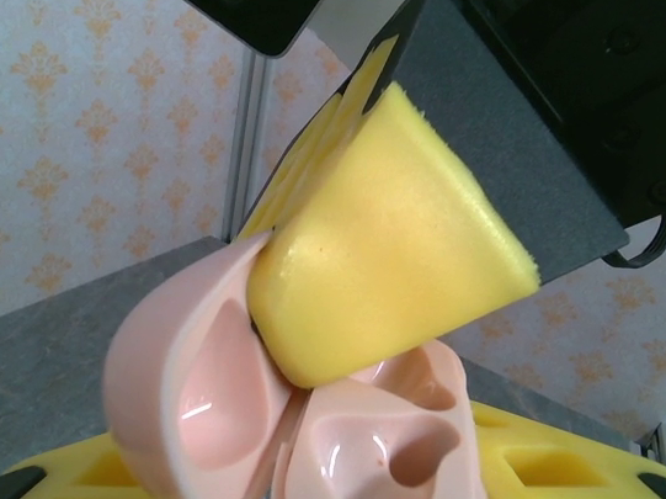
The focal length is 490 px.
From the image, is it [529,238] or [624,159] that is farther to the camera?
[624,159]

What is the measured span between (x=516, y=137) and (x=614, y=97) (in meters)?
0.032

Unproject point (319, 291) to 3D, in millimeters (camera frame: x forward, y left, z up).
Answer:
(62, 2, -5)

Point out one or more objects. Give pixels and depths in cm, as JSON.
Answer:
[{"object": "open pink charging case", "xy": [314, 436], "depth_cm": 5.4}]

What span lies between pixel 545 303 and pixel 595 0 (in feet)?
2.162

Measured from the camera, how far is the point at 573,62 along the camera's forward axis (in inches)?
3.67

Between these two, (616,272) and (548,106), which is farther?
(616,272)

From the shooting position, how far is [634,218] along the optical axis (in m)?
0.103

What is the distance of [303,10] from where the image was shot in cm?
12.6

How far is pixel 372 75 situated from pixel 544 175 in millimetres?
33

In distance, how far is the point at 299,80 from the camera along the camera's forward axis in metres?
0.764

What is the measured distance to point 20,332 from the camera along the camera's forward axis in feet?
1.816

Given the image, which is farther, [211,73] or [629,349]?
[211,73]

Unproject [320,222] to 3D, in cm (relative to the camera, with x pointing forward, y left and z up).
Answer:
(6.1, 0.2, 0.3)

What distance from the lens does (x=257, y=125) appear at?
0.812 m

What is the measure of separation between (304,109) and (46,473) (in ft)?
2.481

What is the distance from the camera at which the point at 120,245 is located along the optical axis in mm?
696

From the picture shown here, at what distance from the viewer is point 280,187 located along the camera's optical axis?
9.3cm
